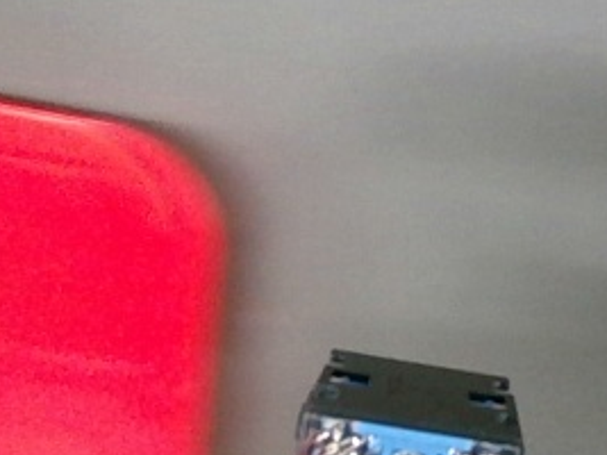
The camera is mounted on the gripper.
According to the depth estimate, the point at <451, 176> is 27.4 cm from the camera.
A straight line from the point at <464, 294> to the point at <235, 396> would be 8.9 cm long.
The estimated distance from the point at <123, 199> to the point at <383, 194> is 8.2 cm.
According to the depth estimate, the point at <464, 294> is 28.5 cm from the camera.
